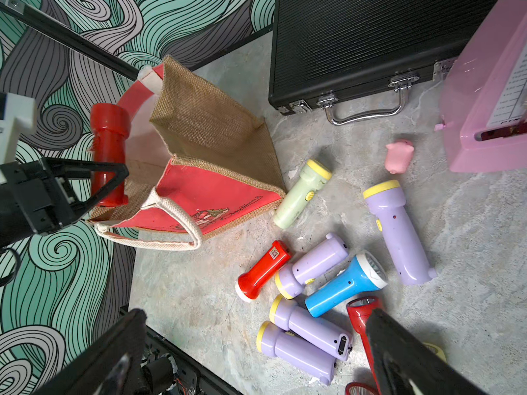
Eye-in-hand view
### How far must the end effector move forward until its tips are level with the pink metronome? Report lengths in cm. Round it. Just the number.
13

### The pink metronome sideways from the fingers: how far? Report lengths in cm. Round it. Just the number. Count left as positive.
-20

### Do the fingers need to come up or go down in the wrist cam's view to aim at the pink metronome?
up

